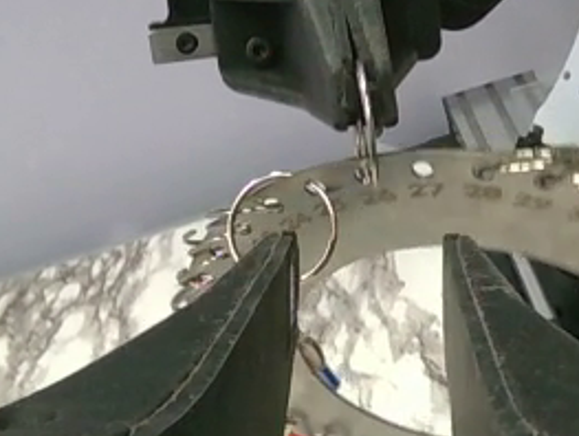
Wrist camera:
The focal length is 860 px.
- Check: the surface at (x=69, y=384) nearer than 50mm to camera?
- no
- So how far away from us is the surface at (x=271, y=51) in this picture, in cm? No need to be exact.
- 22cm.
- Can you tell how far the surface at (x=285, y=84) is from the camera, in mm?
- Depth: 215mm.
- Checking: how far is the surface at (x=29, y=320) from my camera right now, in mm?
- 790mm.
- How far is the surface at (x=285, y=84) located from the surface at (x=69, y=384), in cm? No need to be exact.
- The distance is about 14cm.
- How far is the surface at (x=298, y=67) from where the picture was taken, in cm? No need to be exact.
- That's 21cm.
